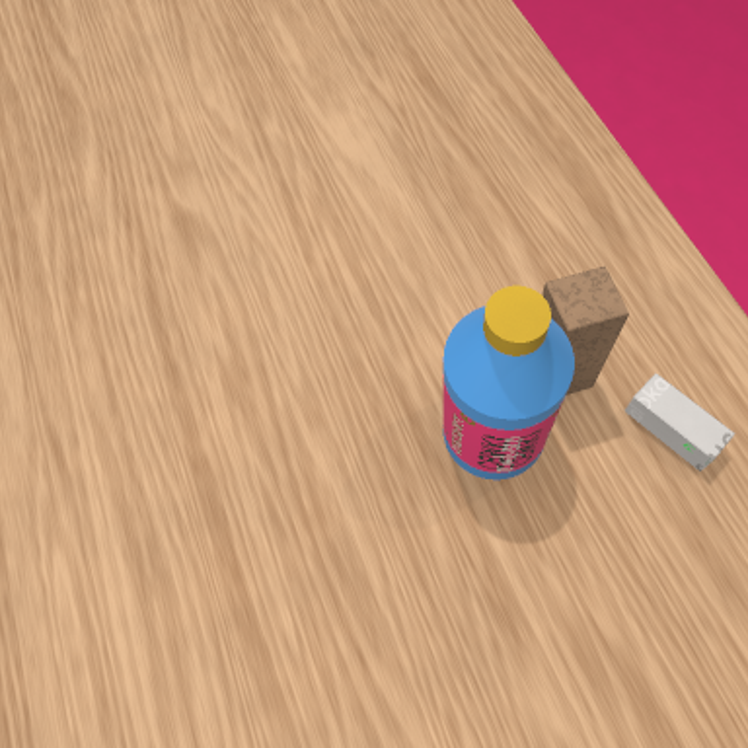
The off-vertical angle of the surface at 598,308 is 89 deg.
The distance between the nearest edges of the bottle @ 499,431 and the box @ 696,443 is 0.053 meters.
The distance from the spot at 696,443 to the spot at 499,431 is 0.140 meters.
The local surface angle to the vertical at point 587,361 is 0 deg.
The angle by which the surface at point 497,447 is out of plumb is 0 deg.
